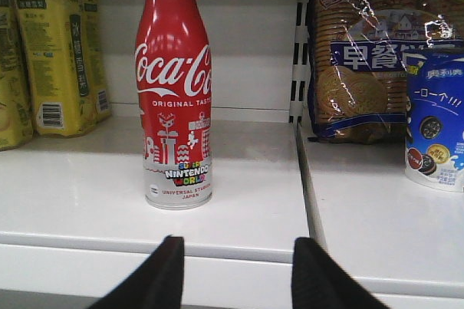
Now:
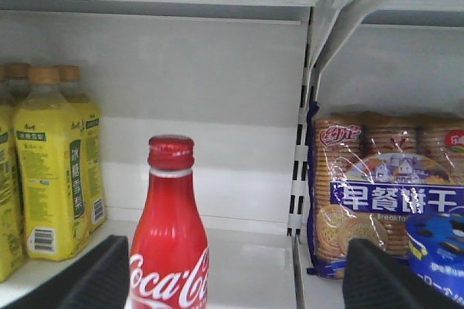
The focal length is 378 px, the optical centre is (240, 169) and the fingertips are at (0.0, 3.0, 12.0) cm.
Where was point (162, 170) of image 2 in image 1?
out of view
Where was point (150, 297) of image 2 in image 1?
[157, 83]
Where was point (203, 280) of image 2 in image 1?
[206, 75]
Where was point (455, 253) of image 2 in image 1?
[451, 52]
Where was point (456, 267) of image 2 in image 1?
[452, 67]
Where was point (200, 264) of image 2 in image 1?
[203, 56]
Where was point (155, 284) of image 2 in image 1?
[160, 68]
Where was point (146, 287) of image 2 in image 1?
[152, 74]
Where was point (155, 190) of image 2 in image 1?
out of view
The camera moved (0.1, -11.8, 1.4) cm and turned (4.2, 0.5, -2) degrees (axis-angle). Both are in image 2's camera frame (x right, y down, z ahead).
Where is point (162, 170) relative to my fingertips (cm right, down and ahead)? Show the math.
In image 1: out of view, so can't triangulate
Depth by eye ≈ 22.6 cm
Right of the camera = (x - centre x) · depth / focal length = (162 - 240) · 22.6 / 378 = -4.7 cm
Down from the camera = (y - centre y) · depth / focal length = (170 - 169) · 22.6 / 378 = 0.1 cm
From the fingertips = (right, down, depth) - fingertips = (-4.7, 0.1, 22.6) - (0.0, 3.0, 12.0) = (-4.7, -2.9, 10.6) cm
If I closed now, would that point be between the fingertips? no
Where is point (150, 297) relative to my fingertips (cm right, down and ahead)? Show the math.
In image 1: (157, 83)
Lens distortion: small
With the camera's turn undone = (157, 83) rotated by (-4.2, -0.5, 2) degrees = (157, 109)
Shift in y = 109 - 297 = -188 px
Pixels from centre = 109 - 169 = -60 px
Depth = (focal length · move down - pixels from centre · move ahead) / shift = (378 · (-11.8) - (-60) · 1.4) / (-188) = (-4460.4 - (-84)) / (-188) = -4376.4 / (-188) = 23.3 cm
Right of the camera = (x - centre x) · depth / focal length = (150 - 240) · 23.3 / 378 = -5.5 cm
Down from the camera = (y - centre y) · depth / focal length = (297 - 169) · 23.3 / 378 = 7.9 cm
From the fingertips = (right, down, depth) - fingertips = (-5.5, 7.9, 23.3) - (0.0, 3.0, 12.0) = (-5.5, 4.9, 11.3) cm
If I closed now, would that point be between the fingertips? no
